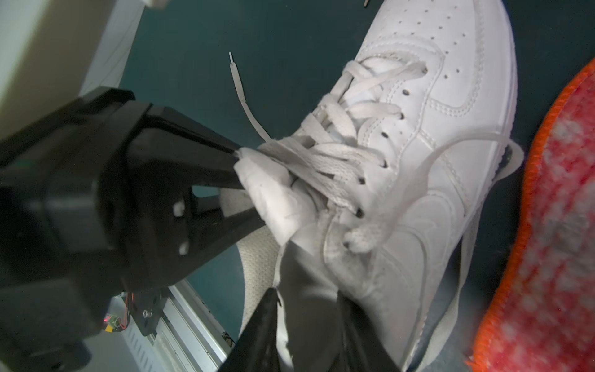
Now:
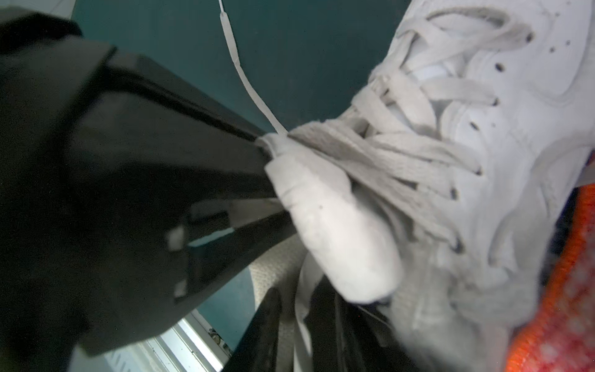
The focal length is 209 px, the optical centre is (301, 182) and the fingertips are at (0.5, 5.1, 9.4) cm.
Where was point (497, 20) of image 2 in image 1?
[404, 60]
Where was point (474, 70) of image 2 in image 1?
[386, 96]
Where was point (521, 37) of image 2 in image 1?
[417, 71]
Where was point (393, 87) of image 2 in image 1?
[329, 112]
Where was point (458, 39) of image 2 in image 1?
[376, 75]
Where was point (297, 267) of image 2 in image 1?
[275, 252]
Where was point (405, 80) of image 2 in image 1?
[337, 107]
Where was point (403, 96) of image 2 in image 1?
[335, 118]
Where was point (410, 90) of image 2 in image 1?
[339, 113]
